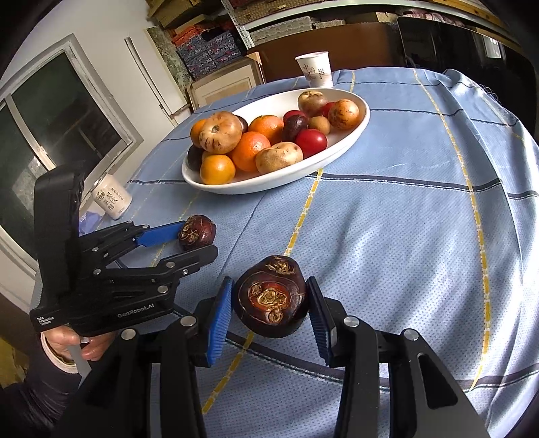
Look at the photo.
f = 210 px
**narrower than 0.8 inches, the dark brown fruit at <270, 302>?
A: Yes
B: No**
B

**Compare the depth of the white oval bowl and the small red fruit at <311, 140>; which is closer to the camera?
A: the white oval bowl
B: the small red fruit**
B

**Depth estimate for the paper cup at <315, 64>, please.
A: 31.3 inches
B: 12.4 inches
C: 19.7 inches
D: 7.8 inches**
B

